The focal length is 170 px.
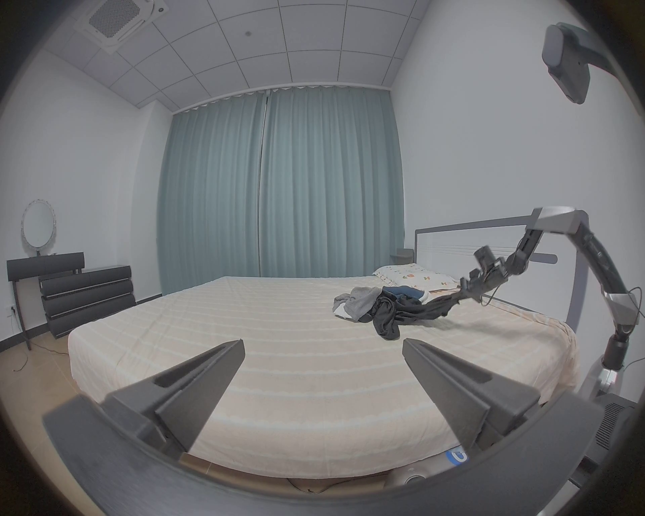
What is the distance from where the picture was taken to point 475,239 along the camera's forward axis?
854 mm

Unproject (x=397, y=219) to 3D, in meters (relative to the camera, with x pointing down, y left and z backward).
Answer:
(-0.450, -0.899, -1.940)

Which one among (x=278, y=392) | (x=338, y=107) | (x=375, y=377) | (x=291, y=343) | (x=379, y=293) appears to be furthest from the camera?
(x=338, y=107)

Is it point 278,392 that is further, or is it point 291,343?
point 291,343

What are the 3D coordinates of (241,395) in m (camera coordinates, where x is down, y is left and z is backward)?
(0.299, 0.175, -0.296)

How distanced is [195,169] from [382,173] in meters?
2.402

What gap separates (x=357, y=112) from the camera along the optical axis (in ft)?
5.938

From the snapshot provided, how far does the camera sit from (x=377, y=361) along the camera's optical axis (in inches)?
16.74

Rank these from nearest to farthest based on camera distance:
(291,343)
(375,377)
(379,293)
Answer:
(375,377) < (291,343) < (379,293)

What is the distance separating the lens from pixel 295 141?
6.023 ft

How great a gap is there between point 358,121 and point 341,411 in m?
2.574

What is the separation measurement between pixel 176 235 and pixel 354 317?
2.501 m

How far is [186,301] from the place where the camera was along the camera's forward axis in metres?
0.849

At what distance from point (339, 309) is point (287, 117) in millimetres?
2304

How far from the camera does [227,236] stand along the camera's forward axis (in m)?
1.915

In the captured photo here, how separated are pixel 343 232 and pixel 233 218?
129.0 cm

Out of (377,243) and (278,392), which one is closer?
(278,392)

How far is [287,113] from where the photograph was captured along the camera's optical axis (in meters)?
1.799

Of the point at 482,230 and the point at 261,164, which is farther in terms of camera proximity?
the point at 261,164

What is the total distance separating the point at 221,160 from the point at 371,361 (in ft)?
8.190

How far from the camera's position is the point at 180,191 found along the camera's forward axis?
186.7 cm

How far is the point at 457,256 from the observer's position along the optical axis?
103.0cm

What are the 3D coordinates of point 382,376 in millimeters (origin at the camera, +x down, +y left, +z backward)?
(292, -148, -363)
